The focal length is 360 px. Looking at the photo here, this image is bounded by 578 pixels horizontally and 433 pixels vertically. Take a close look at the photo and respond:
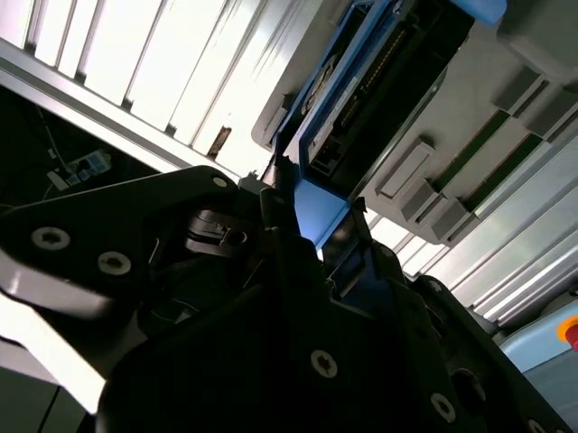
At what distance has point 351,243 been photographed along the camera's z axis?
12.7cm

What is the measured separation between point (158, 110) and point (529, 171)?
1.052 feet

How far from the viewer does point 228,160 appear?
0.314 m

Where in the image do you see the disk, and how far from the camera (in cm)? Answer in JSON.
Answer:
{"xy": [361, 89], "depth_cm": 12.5}

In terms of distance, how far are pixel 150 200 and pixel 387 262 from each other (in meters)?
0.074

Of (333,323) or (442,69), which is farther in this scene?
(442,69)

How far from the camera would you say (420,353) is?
7.7 cm

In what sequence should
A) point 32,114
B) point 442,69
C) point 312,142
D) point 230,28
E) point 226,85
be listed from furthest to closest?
point 32,114 > point 226,85 > point 230,28 > point 312,142 > point 442,69

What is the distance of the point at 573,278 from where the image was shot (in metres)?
0.362

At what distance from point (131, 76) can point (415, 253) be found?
302mm

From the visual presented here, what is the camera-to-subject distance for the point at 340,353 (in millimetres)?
68

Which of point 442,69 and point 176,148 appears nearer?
point 442,69

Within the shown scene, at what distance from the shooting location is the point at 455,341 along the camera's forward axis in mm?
103

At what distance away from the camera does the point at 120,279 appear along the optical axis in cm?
6.5

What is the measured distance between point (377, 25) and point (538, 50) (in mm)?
61

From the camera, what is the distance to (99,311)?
0.063 m

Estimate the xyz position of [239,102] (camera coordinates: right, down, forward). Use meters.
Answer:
(-0.039, -0.091, 0.289)

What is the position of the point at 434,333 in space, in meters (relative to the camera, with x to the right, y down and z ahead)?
(0.036, 0.029, 0.086)
